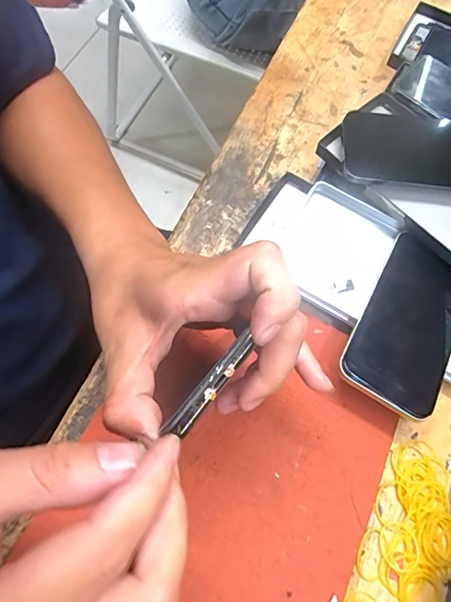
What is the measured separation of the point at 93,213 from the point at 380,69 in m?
0.363

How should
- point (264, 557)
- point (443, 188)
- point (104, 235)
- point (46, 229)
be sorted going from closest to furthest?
point (104, 235)
point (264, 557)
point (443, 188)
point (46, 229)

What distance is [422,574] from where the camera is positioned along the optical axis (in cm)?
30.8

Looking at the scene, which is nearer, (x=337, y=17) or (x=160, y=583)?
(x=160, y=583)

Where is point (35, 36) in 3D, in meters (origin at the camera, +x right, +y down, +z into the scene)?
(-0.146, -0.203, 0.327)

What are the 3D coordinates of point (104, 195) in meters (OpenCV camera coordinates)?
(-0.082, -0.073, 0.300)

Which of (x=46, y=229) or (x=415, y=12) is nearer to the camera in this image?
(x=46, y=229)

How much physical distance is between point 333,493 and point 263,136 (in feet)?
1.041

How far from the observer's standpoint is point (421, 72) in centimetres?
42.1

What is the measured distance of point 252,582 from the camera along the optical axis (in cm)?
30.6

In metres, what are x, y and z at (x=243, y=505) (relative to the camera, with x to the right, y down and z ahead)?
(0.014, 0.139, 0.321)

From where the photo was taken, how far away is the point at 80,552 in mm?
150

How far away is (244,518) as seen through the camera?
0.319 metres

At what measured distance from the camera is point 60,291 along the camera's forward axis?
404 millimetres

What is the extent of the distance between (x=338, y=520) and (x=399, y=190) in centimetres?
25.8

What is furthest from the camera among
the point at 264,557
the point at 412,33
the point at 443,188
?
the point at 412,33

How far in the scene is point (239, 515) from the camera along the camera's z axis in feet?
1.048

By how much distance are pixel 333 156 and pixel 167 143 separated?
0.953 metres

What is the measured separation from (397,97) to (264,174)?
0.153 m

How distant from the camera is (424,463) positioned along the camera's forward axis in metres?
0.331

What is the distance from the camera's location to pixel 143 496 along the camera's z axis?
0.541 ft

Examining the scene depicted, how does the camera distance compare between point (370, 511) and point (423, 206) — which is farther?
point (423, 206)

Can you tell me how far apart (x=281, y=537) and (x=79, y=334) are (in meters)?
0.233
